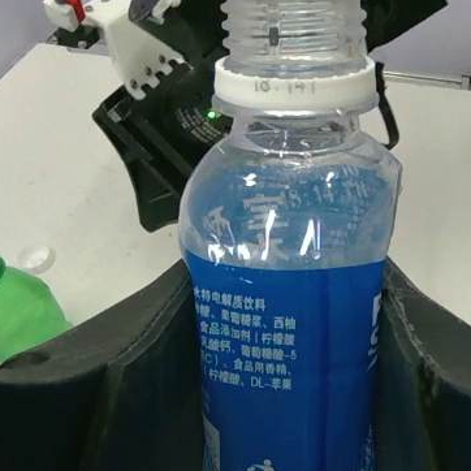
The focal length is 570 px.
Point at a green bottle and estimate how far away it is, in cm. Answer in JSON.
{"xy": [14, 320], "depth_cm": 40.4}
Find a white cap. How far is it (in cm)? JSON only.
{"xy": [256, 93], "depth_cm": 10.1}
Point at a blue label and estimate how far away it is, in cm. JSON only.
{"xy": [286, 322], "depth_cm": 9.9}
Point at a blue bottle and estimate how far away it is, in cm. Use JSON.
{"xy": [294, 184], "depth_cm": 10.1}
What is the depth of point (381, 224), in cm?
10.6
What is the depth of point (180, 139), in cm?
37.4
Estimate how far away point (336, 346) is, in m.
0.102
